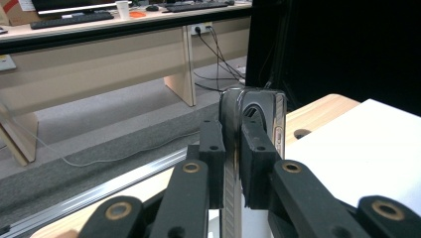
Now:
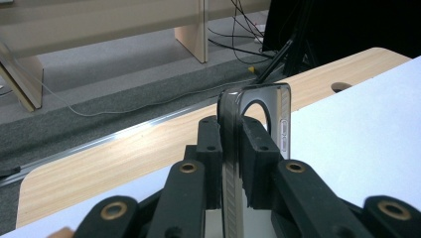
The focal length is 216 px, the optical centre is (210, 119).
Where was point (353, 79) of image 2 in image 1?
[313, 125]
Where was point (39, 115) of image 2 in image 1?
[32, 169]
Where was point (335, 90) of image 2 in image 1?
[297, 137]
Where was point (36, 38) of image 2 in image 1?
[34, 96]
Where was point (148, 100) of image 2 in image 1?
[140, 146]
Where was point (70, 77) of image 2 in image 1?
[64, 128]
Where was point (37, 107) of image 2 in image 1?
[30, 161]
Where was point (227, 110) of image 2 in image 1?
moved
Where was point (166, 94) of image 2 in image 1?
[157, 139]
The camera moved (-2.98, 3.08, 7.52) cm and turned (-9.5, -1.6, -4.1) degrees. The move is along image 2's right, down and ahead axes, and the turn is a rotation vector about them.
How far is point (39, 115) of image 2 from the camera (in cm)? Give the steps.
Same point in image 1: (32, 169)
Lens distortion: small
With the camera's turn undone = (32, 169) rotated by (9.5, 1.6, 4.1) degrees = (43, 120)
Disparity in y = 120 - 115 = 5 px, too small to triangulate
Depth: about 135.5 cm
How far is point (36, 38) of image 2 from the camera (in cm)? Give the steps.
Same point in image 1: (34, 96)
Lens distortion: small
With the camera's turn undone = (34, 96) rotated by (9.5, 1.6, 4.1) degrees = (41, 47)
Disparity in y = 47 - 38 = 9 px, too small to triangulate
Depth: about 117.0 cm
